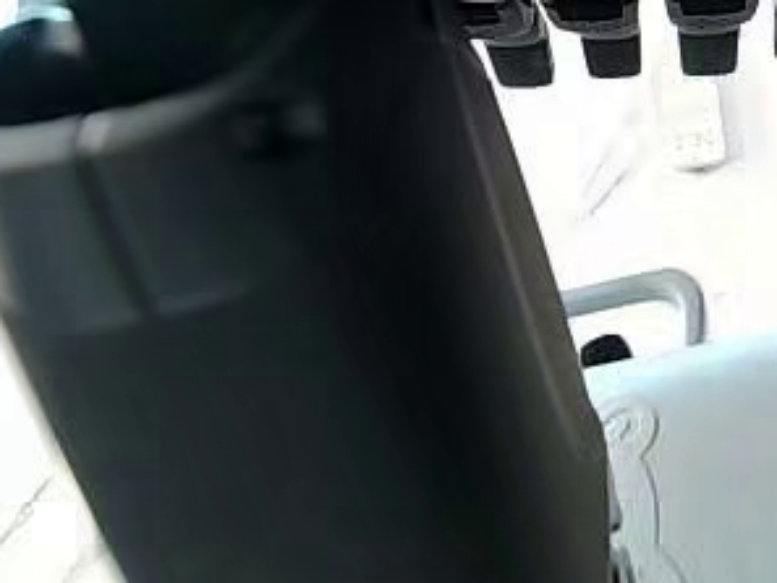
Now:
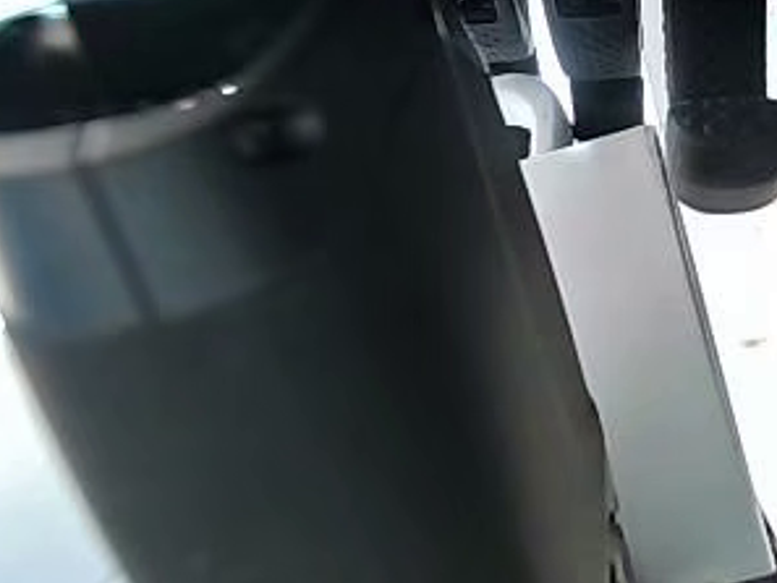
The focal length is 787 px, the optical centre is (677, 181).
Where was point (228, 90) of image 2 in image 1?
on the gripper
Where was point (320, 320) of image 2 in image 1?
on the gripper
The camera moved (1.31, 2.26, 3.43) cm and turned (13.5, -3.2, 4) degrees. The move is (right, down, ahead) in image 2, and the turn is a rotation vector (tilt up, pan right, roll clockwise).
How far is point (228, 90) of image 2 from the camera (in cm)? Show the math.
In image 1: it moves with the camera, so can't triangulate
Depth: about 4.5 cm
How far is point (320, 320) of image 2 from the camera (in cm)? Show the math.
In image 1: it moves with the camera, so can't triangulate
Depth: about 4.8 cm
